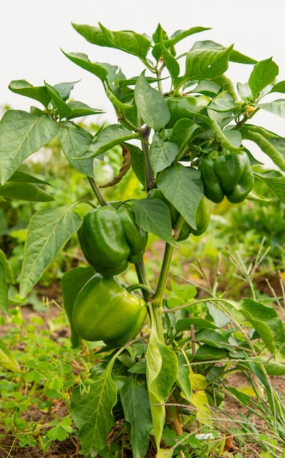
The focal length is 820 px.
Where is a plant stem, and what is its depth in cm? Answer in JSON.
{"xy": [163, 276], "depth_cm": 101.0}
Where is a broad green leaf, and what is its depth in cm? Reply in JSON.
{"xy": [159, 378], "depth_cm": 93.0}
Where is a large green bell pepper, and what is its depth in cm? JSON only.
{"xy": [107, 312], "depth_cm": 98.8}
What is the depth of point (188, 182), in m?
0.908
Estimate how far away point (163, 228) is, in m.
0.916
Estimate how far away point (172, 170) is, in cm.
92.3
